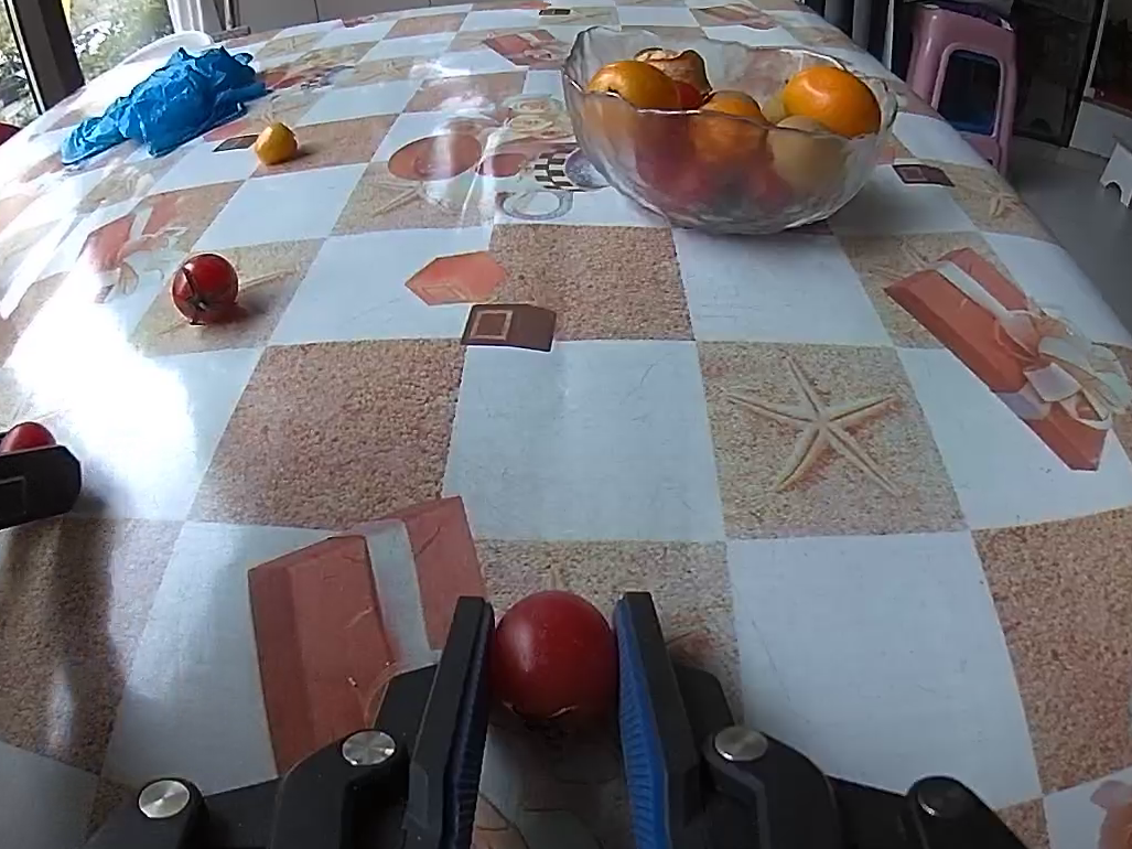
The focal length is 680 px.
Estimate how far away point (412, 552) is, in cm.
14.3
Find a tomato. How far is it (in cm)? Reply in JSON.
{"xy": [556, 659], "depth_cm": 10.6}
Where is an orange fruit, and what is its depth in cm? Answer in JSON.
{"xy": [826, 92], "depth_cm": 19.9}
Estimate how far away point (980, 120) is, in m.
1.303
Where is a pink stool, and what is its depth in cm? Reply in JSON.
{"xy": [966, 57], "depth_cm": 118.9}
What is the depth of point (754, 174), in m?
0.189
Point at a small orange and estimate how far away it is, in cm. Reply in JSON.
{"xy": [635, 82], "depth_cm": 20.2}
